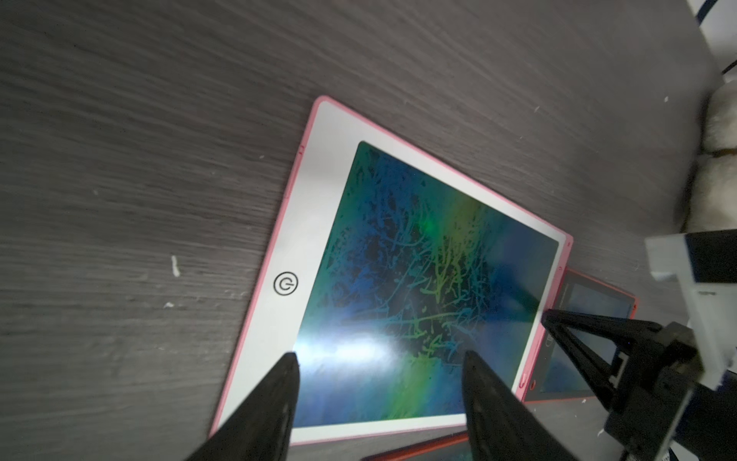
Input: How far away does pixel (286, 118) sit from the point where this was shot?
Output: 131 millimetres
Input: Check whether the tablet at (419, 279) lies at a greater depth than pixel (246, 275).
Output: yes
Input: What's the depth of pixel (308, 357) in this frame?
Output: 154 millimetres
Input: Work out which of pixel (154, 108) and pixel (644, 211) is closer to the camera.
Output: pixel (154, 108)
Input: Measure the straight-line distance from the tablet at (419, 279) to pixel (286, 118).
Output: 128 millimetres
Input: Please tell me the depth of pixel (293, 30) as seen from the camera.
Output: 127 millimetres
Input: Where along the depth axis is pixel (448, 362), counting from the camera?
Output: 211 millimetres
